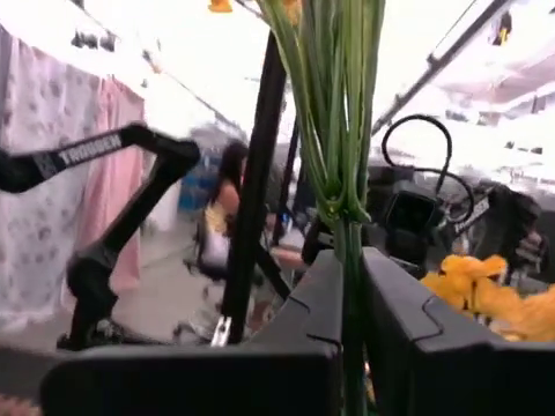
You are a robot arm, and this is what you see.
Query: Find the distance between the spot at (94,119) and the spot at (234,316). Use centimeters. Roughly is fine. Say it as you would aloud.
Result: two hundred sixty-one centimetres
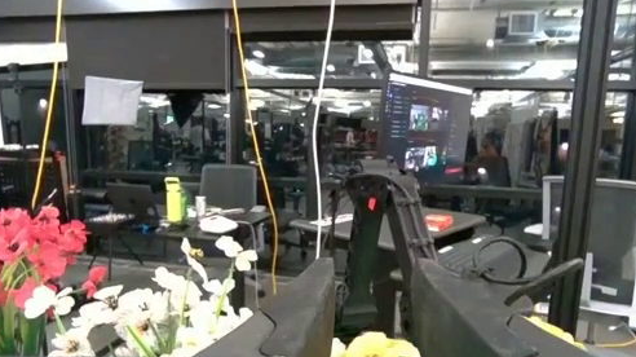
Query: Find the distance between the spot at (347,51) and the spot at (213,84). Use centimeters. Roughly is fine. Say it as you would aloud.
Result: one hundred fifteen centimetres
